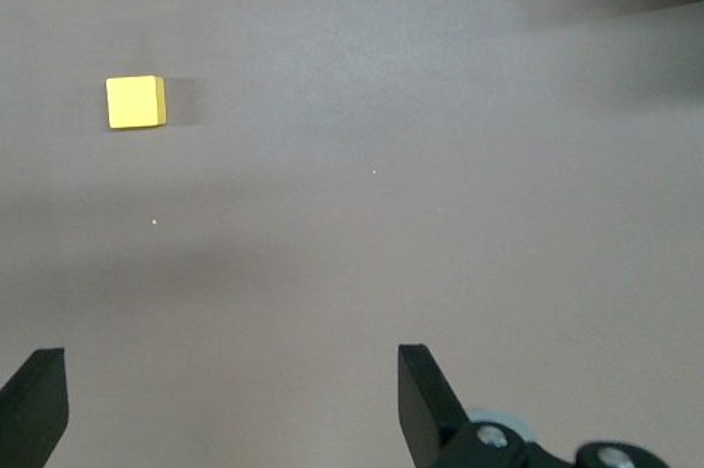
Vertical direction from the gripper axis to the yellow block at (136, 98) in wrist view: Up.
the yellow block at (136, 98) distance from viewpoint: 0.559 metres.
L/R offset from the gripper to the yellow block at (136, 98): 0.118 metres left.
